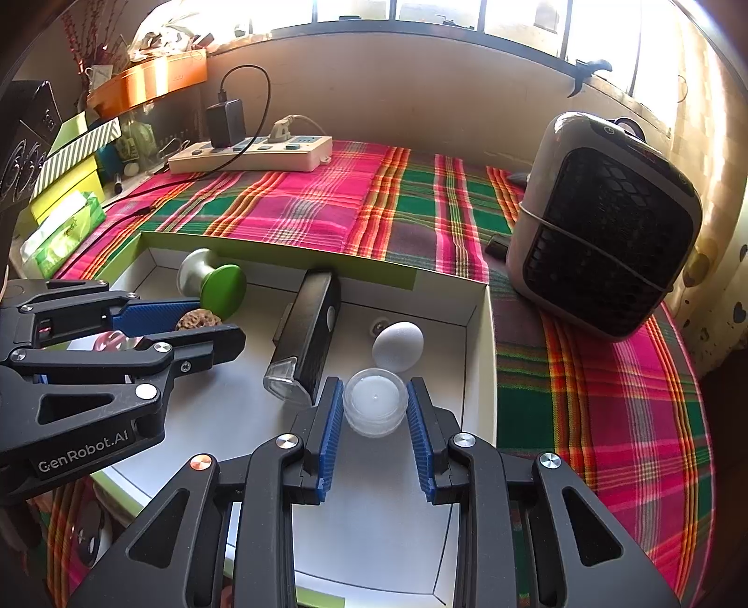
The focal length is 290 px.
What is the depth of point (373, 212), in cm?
23.9
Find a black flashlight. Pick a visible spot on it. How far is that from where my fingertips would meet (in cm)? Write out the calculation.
Where the fingertips would meet: at (374, 393), depth ≈ 12.9 cm
Black flashlight: at (309, 342), depth ≈ 11.8 cm
Ahead = object depth - fingertip depth = 11.8 - 12.9 = -1.1 cm
Right of the fingertips ≈ -2.7 cm
Down from the fingertips ≈ -2.5 cm
Total distance = √(ahead² + right² + down²) = √((-1.1)² + (-2.7)² + (-2.5)²) = 3.8 cm
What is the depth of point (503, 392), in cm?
13.7
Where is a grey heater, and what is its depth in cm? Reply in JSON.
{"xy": [603, 225], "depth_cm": 11.2}
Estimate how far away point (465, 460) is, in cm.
7.2
